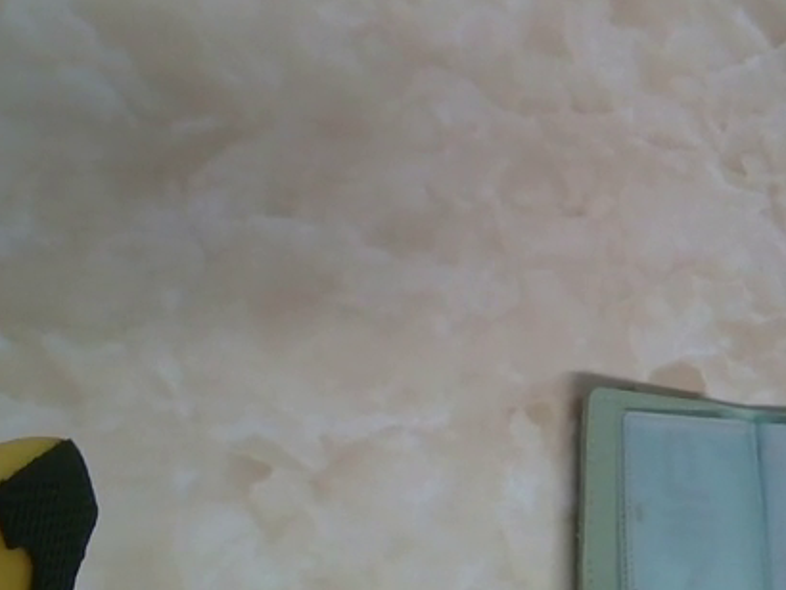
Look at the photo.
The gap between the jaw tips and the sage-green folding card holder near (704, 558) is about 19.6cm.
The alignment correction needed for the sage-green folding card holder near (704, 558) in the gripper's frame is 8.3cm right and 14.3cm down.
